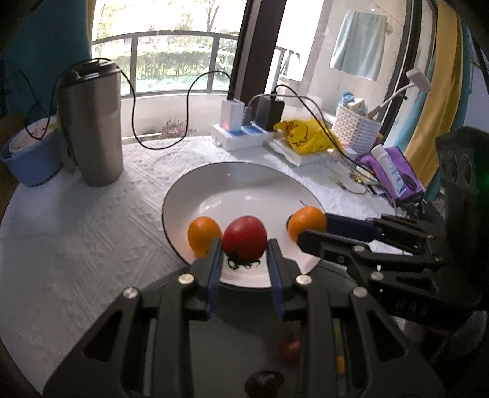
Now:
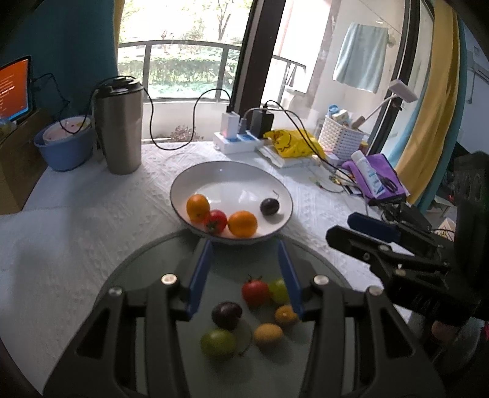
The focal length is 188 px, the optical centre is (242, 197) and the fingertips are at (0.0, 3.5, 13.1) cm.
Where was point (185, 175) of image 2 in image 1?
[183, 184]
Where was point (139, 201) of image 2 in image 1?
[123, 226]
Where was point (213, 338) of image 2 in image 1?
out of view
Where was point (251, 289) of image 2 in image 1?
[293, 350]
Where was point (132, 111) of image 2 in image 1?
[107, 101]
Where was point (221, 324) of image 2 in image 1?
[258, 395]
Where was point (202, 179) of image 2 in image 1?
[205, 189]
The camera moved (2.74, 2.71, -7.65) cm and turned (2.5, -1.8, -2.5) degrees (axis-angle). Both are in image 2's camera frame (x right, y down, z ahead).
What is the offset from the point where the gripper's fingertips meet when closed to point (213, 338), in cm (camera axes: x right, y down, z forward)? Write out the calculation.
In image 1: out of view, so can't triangulate
Estimated depth ~ 12.0 cm
Right of the camera ~ -2.4 cm
Down from the camera ~ 11.5 cm
From the fingertips = (right, down, depth) - fingertips = (-2.4, 11.5, 12.0) - (0.0, 3.5, 13.1) = (-2.4, 8.0, -1.1) cm
If I closed now, would that point be between the fingertips? no
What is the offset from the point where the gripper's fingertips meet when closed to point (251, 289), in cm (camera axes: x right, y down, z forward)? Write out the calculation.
In image 1: (293, 350)
Lens distortion: too large to triangulate
Estimated depth ~ 16.7 cm
Right of the camera ~ 0.9 cm
Down from the camera ~ 8.9 cm
From the fingertips = (right, down, depth) - fingertips = (0.9, 8.9, 16.7) - (0.0, 3.5, 13.1) = (0.9, 5.4, 3.6) cm
If I closed now, would that point be between the fingertips? no
